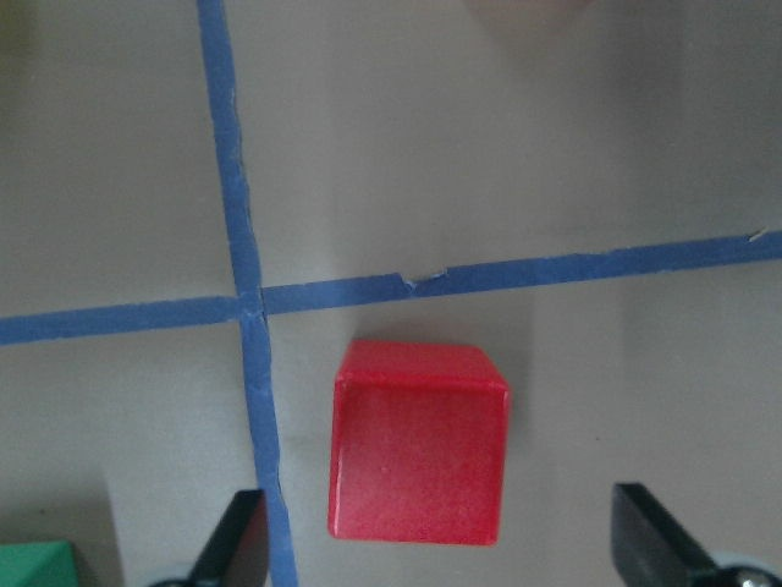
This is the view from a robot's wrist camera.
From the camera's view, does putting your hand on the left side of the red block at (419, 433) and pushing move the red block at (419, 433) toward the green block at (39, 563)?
no
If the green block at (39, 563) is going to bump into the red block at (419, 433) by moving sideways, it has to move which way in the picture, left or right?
right
